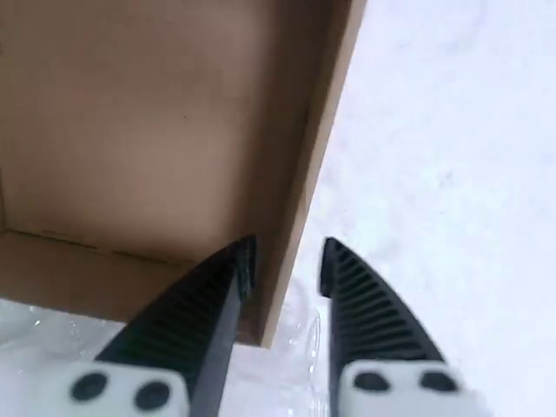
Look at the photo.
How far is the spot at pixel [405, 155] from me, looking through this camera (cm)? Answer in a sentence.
Measured from the camera, the spot at pixel [405, 155] is 19.5 centimeters away.

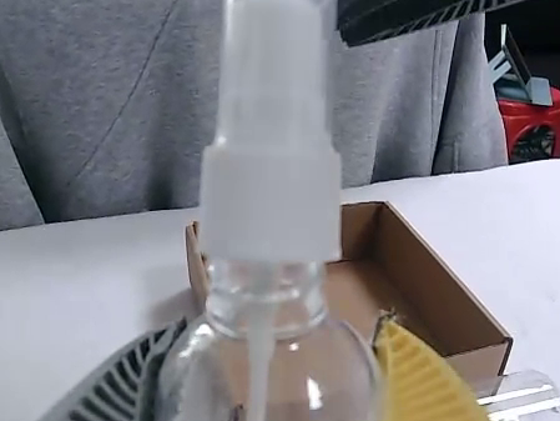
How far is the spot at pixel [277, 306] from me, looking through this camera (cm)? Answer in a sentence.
Measured from the camera, the spot at pixel [277, 306] is 12.1 centimeters away.

